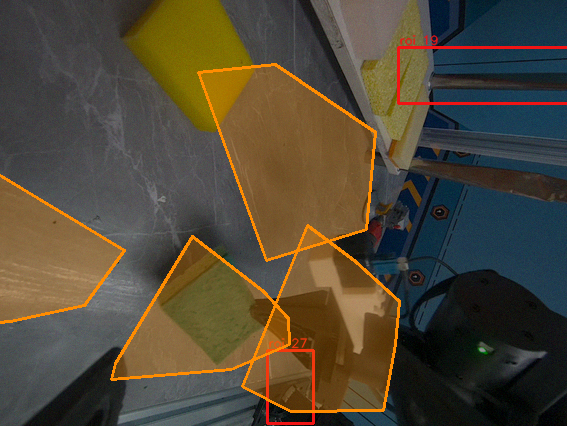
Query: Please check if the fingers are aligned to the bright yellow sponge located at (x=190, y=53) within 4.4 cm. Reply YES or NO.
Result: NO
